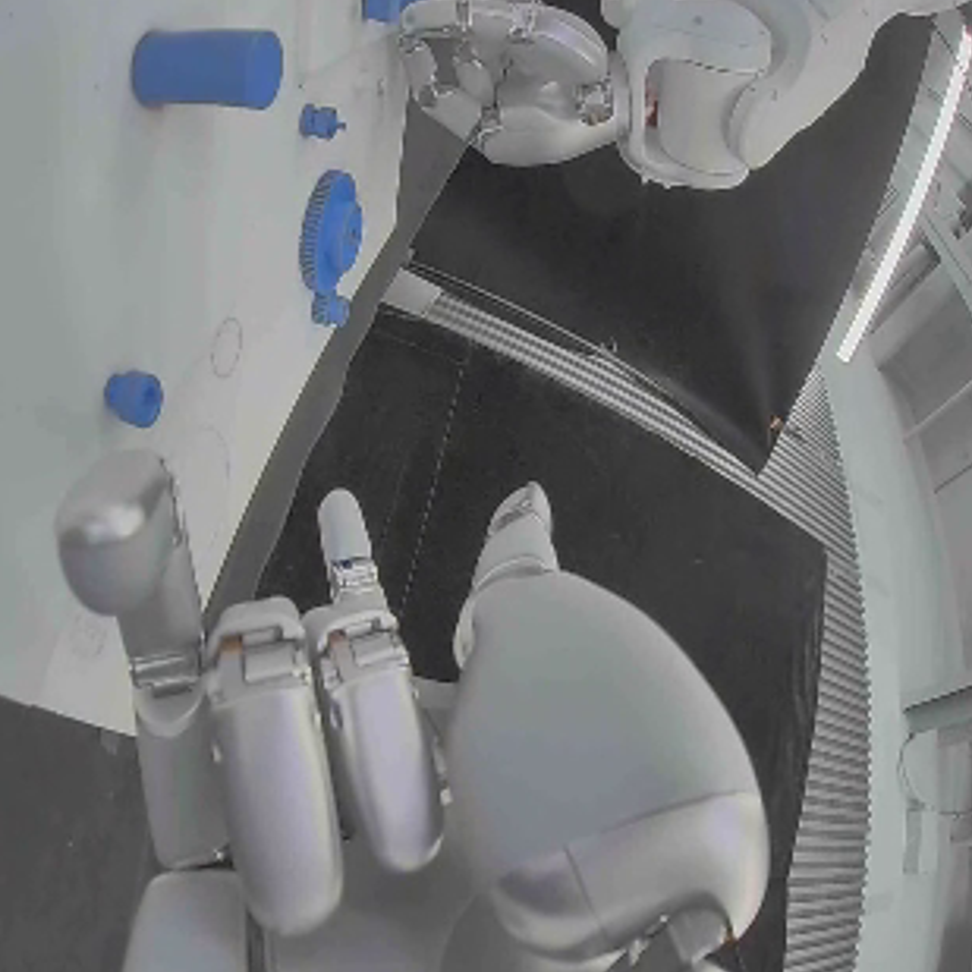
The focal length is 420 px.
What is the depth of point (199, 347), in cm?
14.4
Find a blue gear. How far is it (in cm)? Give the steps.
Position in the image: (331, 240)
Edges: (314, 318), (343, 173)
Apparent size = √((343 − 314)² + (318 − 173)²) = 148 px
True size ≈ 7.3 cm
Distance = focal length × true size ÷ apparent size = 420 × 7.3 ÷ 148 = 20.7 cm
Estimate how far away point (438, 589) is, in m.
0.768
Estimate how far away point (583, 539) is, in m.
0.845
